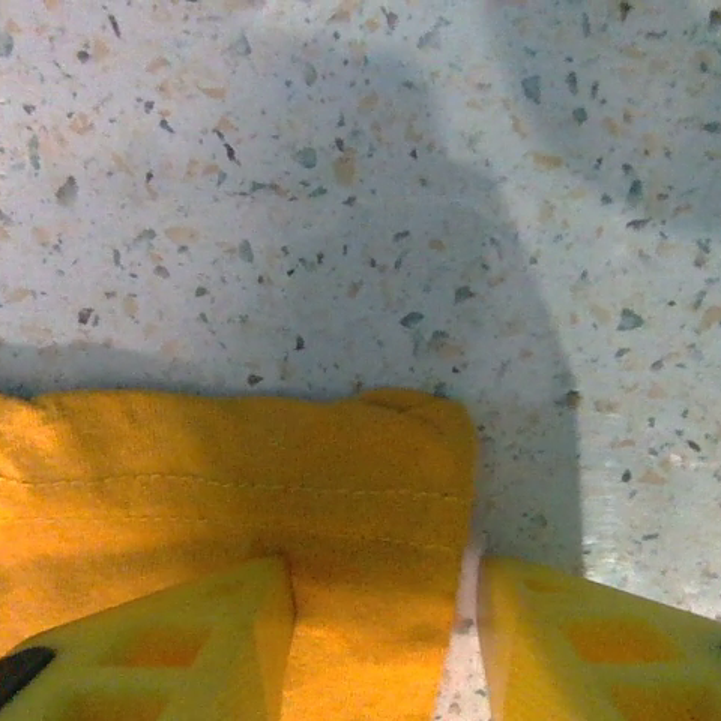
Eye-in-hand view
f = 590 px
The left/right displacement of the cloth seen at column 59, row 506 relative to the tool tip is 50 mm to the left.
